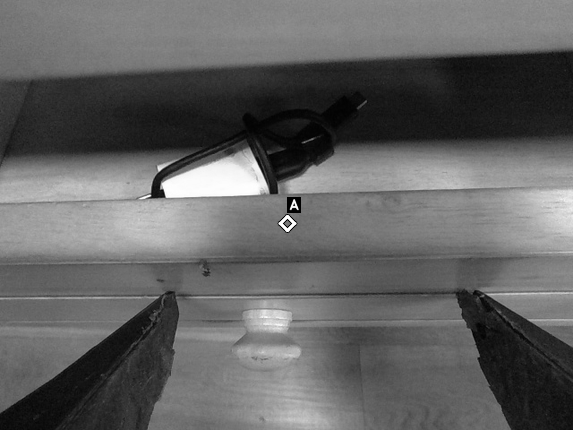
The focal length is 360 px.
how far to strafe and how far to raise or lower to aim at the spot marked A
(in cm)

0.8 left / 2.8 up

